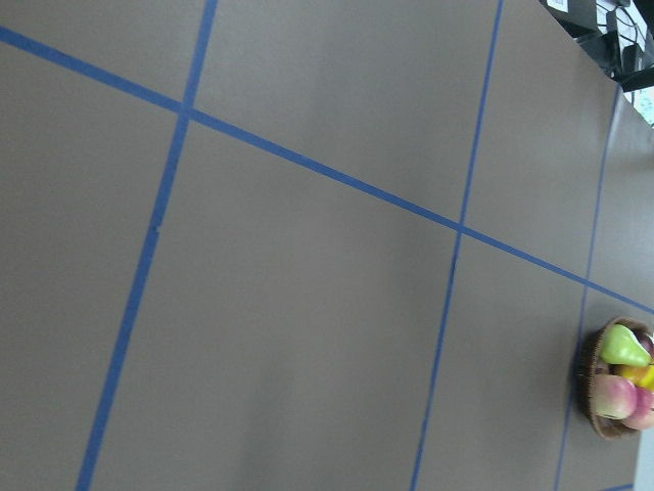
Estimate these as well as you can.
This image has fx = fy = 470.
Give the depth of the spot at (410, 47) relative to the camera. Roughly is fine. Use a full sentence. The z-distance from the camera to the spot at (410, 47) is 623 mm.
i need the depth for the spot at (257, 215)
Roughly is fine. Use a full sentence. The distance from the camera to the spot at (257, 215) is 482 mm.
Relative to the camera, is the spot at (557, 230) nearer than the spot at (164, 363)? Answer yes or no. No.
Distance of the spot at (199, 263) from the lens? Roughly is fine. Use a full sentence. In camera coordinates, the spot at (199, 263) has a depth of 443 mm.
